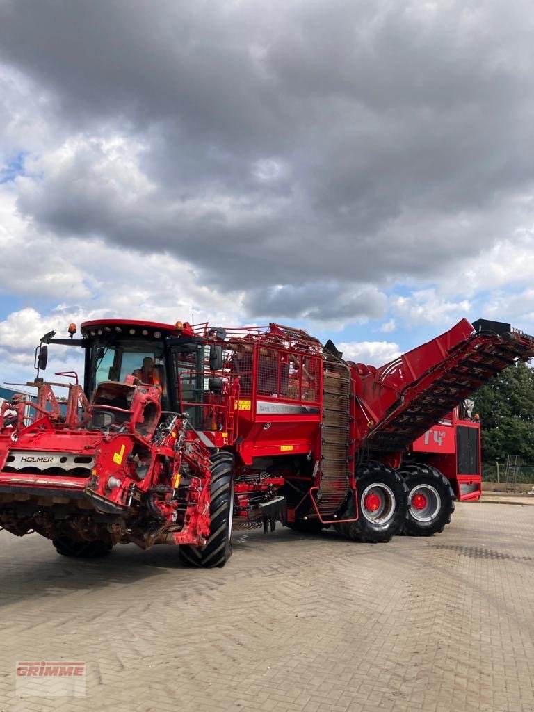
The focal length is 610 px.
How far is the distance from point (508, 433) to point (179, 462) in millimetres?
34909

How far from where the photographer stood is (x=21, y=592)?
6297mm

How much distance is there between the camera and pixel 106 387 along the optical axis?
6820mm

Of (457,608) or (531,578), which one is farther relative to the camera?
(531,578)

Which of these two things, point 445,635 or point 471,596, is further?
point 471,596

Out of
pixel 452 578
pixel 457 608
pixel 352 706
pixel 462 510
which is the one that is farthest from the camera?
pixel 462 510

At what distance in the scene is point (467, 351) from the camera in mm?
9906

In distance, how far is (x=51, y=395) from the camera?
673cm

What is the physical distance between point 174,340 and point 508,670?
17.0 ft

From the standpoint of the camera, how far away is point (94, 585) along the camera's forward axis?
6.71 metres

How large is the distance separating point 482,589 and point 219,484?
3.31 meters

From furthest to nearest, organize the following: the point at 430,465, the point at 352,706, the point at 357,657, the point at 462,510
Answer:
1. the point at 462,510
2. the point at 430,465
3. the point at 357,657
4. the point at 352,706

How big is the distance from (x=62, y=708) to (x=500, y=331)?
8.18 metres

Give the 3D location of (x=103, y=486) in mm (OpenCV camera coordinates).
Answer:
(-1430, 1143, 5375)

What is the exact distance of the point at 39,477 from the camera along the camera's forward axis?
5418 mm

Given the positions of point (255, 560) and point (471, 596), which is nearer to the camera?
point (471, 596)

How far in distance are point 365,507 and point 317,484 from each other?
1.26 m

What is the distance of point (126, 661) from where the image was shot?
4.45 meters

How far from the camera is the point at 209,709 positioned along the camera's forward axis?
3697mm

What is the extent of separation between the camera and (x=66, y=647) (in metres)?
4.70

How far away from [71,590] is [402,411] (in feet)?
20.7

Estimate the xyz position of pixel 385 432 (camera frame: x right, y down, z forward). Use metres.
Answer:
(2.14, 1.39, 11.08)

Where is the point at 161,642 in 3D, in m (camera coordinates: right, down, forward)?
(-0.84, 2.27, 4.86)
